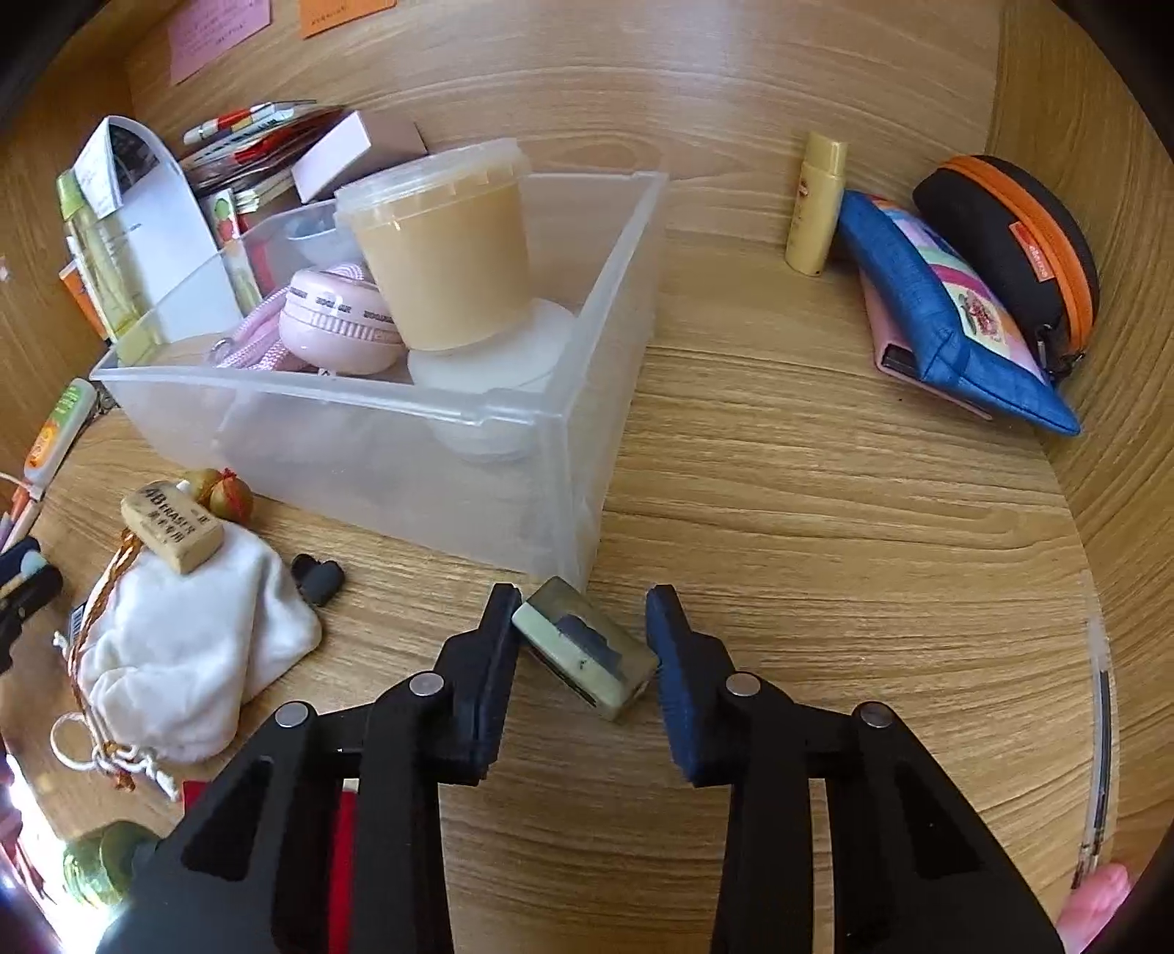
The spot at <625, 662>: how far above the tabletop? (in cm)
About 3.0 centimetres
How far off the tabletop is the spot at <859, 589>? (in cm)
About 0.0 centimetres
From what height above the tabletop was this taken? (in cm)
About 12.7 centimetres
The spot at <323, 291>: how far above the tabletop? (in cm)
About 6.0 centimetres
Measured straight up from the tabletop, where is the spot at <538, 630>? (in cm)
About 2.8 centimetres
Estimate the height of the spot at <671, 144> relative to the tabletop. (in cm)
About 7.2 centimetres
